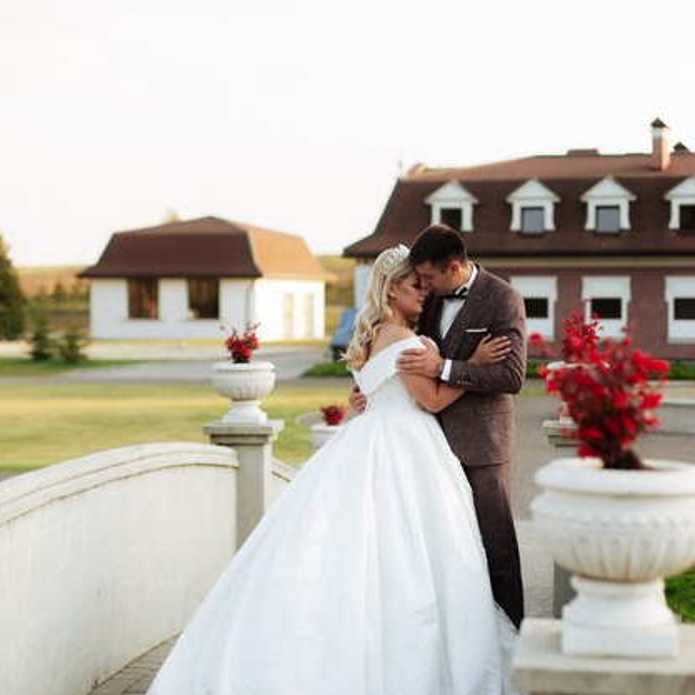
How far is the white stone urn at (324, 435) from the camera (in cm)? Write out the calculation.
Endpoints: (313, 448), (340, 425)
Real span ≈ 38.9 cm
Span in the image = √((340 − 313)² + (448 − 425)²) = 35 px
Focal length ≈ 1230 px
Depth = focal length × real span ÷ span in the image = 1230 × 38.9 ÷ 35 = 1367.1 cm
